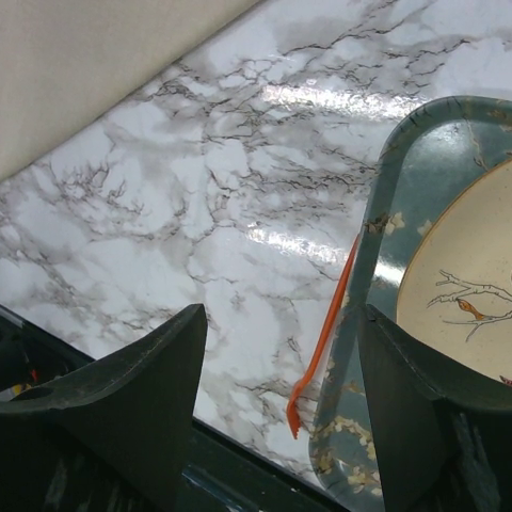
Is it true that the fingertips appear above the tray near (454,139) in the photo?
No.

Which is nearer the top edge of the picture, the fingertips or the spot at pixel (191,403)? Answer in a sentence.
The fingertips are closer to the top edge than the spot at pixel (191,403).

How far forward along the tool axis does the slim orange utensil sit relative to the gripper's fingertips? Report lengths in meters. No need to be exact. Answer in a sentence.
To be level with the slim orange utensil, the gripper must still advance 0.04 m.

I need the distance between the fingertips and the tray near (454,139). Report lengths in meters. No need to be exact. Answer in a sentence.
Measured at the fingertips, my distance to the tray is 0.17 m.

